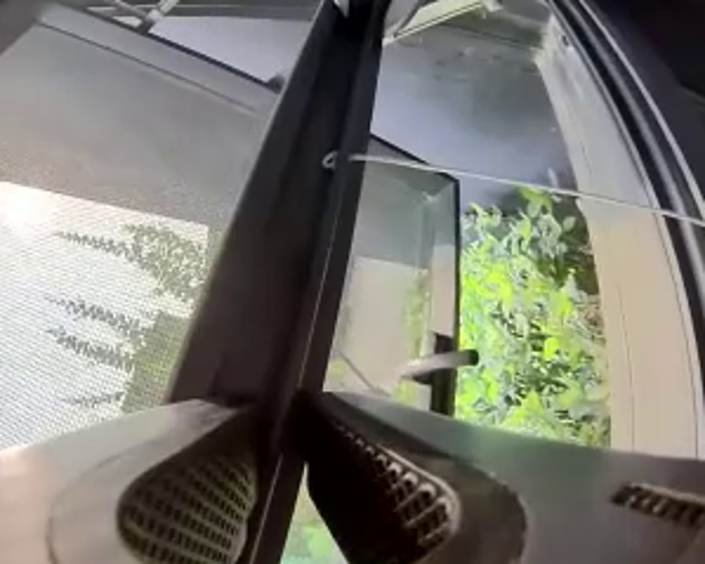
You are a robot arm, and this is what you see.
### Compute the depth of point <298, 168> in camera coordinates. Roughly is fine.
134mm

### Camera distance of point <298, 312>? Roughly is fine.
124mm

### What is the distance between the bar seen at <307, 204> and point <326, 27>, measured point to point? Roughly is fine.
121mm

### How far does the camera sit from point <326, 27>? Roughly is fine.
171mm

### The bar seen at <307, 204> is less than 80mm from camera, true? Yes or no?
no

